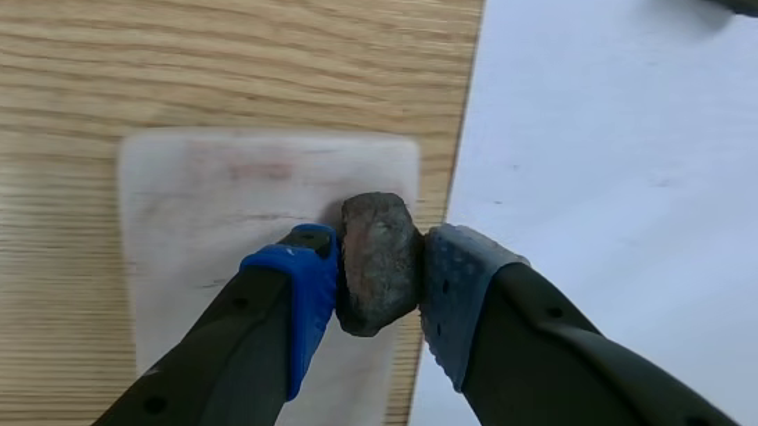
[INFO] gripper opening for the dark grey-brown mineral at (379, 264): 0.8 inches
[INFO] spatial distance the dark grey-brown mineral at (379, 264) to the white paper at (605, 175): 2.3 inches
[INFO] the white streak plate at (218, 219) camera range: 4.6 inches
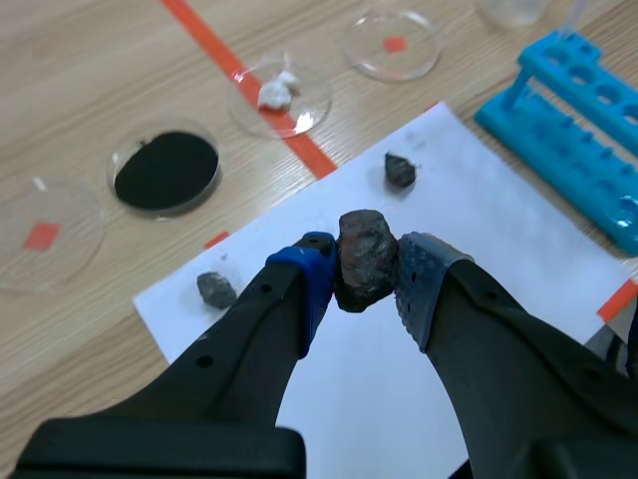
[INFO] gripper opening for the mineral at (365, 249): 0.9 inches
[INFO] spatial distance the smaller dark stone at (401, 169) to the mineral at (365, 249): 6.5 inches
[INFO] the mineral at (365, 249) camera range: 5.7 inches
